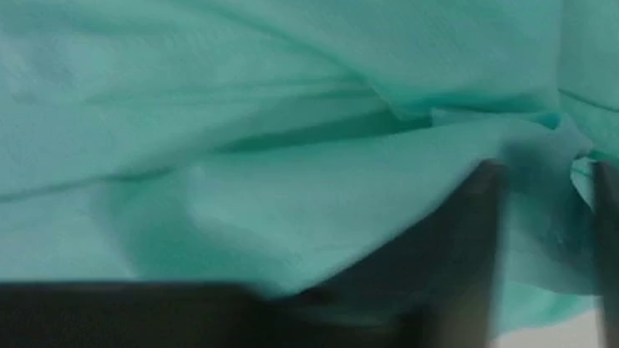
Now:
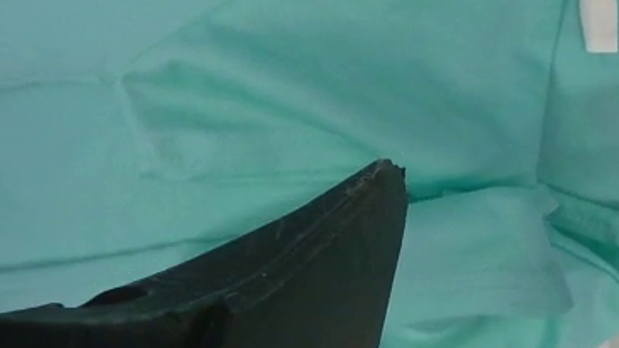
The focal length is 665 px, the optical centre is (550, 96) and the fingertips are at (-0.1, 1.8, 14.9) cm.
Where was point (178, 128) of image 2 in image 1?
[56, 32]
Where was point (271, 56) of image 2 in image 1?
out of view
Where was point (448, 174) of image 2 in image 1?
[437, 88]
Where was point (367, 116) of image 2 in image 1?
[319, 10]
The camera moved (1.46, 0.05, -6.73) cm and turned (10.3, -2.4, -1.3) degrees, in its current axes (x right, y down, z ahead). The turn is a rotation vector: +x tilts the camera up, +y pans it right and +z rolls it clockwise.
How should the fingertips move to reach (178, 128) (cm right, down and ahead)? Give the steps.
Match in image 1: (56, 32)
Lens distortion: small
Without the rotation = (56, 32) rotated by (-10.3, 2.4, 1.3) degrees = (99, 141)
Disparity in x = 99 - 178 = -79 px
Pixels from centre = 99 - 550 = -451 px
Depth = (focal length × move right - pixels from centre × move ahead) / disparity = (665 × 1.46 - (-451) × (-6.73)) / (-79) = (970.9 - 3035.23) / (-79) = -2064.33 / (-79) = 26.1 cm
Right of the camera = (x - centre x) × depth / focal length = (178 - 550) × 26.1 / 665 = -14.6 cm
Down from the camera = (y - centre y) × depth / focal length = (128 - 96) × 26.1 / 665 = 1.3 cm
From the fingertips = (right, down, depth) - fingertips = (-14.6, 1.3, 26.1) - (-0.1, 1.8, 14.9) = (-14.5, -0.5, 11.2) cm
Would closing now pinch that exact spot? no
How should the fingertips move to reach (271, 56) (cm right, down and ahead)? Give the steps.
Match in image 1: out of view, so can't triangulate
Estimated depth ≈ 25.1 cm
Right of the camera = (x - centre x) × depth / focal length = (271 - 550) × 25.1 / 665 = -10.5 cm
Down from the camera = (y - centre y) × depth / focal length = (56 - 96) × 25.1 / 665 = -1.5 cm
From the fingertips = (right, down, depth) - fingertips = (-10.5, -1.5, 25.1) - (-0.1, 1.8, 14.9) = (-10.4, -3.3, 10.2) cm
Would closing now pinch that exact spot? no
